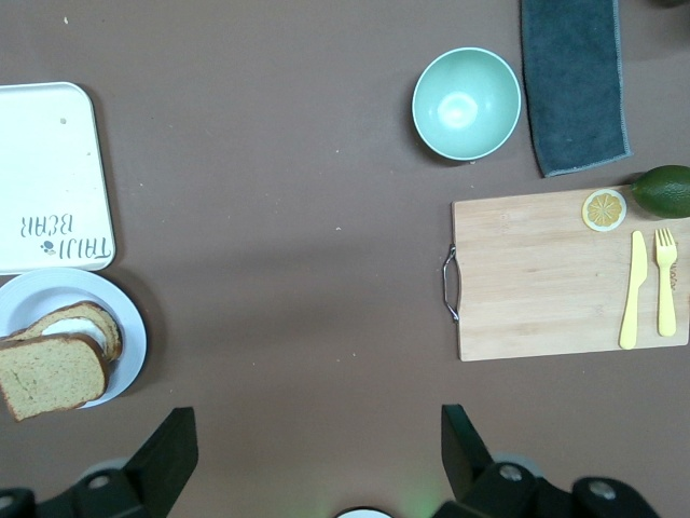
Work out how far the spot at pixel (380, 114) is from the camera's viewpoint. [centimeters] 56.8 centimeters.
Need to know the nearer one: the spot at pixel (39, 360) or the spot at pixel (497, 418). The spot at pixel (39, 360).
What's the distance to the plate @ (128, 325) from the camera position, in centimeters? 61.1 centimeters.
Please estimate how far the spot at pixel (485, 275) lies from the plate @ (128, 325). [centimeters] 52.5 centimeters.
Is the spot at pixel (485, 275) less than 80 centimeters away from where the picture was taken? Yes.
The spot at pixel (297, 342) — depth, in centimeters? 63.4 centimeters.
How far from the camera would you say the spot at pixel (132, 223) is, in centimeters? 61.1 centimeters.
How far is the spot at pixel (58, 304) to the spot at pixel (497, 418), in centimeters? 69.1 centimeters.
